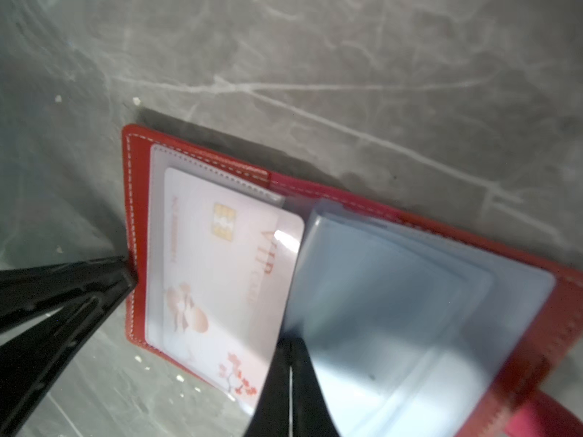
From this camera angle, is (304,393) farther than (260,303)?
No

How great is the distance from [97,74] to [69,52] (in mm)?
14

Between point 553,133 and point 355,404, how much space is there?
0.11 metres

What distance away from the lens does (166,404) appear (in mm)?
147

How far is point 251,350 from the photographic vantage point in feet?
0.35

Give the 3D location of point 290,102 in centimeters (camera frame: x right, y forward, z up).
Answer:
(0.0, 7.8, 3.5)

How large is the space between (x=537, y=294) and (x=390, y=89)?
72 millimetres

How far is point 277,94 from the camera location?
78 millimetres

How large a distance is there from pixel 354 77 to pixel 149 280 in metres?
0.11

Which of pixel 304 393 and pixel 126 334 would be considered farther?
pixel 126 334

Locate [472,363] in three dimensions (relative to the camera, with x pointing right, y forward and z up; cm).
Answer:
(6.1, 8.6, -4.6)

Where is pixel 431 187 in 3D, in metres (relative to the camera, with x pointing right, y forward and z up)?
(0.043, 0.077, 0.009)

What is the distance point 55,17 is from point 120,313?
0.13m

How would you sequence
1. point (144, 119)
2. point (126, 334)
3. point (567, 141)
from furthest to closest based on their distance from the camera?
point (126, 334)
point (144, 119)
point (567, 141)

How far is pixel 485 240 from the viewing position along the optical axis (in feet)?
0.25

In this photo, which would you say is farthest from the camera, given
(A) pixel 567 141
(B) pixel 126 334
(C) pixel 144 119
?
(B) pixel 126 334

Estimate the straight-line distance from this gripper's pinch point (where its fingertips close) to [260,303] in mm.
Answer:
20

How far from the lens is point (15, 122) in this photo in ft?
0.35

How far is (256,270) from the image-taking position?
94 mm

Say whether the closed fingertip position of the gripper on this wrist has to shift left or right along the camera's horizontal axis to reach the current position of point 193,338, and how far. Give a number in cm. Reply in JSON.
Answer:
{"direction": "left", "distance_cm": 4.3}

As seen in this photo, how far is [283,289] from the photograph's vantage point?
0.09m

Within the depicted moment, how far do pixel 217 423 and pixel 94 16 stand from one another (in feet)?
0.62

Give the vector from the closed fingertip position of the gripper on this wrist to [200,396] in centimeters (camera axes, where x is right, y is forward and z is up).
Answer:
(-4.8, 4.0, -4.4)

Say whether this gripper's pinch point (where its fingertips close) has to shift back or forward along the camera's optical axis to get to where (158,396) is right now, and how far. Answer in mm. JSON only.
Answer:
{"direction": "forward", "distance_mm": 50}

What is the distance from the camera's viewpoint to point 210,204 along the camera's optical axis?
0.09 meters

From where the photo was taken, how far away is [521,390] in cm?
8.5
